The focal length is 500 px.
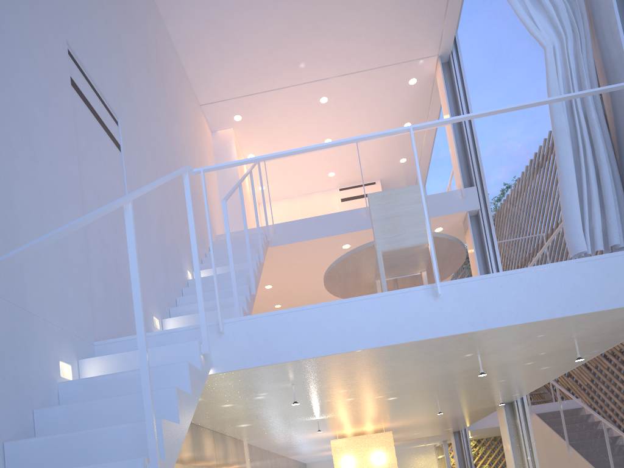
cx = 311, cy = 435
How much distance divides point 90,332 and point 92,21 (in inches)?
53.2

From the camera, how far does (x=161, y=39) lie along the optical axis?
2896mm

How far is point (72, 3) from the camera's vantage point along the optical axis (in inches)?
70.7

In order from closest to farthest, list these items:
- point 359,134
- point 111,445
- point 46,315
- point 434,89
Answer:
point 111,445 → point 46,315 → point 434,89 → point 359,134

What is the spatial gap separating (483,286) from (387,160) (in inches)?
148

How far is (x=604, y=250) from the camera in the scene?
157 centimetres

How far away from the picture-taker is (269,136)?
4094 mm

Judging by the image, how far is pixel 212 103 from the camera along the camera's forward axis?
3684 millimetres

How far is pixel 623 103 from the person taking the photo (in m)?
1.55

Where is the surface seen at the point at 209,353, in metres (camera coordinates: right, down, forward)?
(-0.30, -0.24, 1.46)

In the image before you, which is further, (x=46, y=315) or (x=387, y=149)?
(x=387, y=149)

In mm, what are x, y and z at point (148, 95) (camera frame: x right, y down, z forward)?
(-818, -1698, 2507)

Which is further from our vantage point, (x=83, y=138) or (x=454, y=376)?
(x=454, y=376)

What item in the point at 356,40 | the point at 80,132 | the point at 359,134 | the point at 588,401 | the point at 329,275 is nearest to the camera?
the point at 80,132

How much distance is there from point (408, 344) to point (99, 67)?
1.67 m

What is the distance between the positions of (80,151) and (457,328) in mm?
1396

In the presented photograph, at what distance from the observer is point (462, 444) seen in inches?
201

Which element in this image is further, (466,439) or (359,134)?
(466,439)

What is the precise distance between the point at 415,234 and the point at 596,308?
608 millimetres

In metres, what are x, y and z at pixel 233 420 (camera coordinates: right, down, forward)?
(-0.39, -0.08, 2.47)

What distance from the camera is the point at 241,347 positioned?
1.54 meters

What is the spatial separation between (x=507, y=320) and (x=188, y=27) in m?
3.00

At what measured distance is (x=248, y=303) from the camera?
2350 mm
